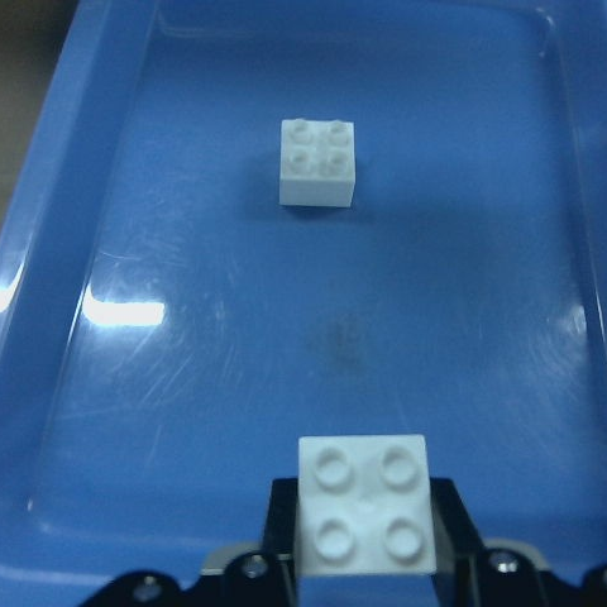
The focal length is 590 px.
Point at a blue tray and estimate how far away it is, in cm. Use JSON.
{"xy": [497, 306], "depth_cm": 24.9}
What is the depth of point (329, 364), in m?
0.233
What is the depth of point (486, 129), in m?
0.290
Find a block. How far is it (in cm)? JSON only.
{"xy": [364, 524], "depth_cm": 14.0}
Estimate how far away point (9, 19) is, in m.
0.301
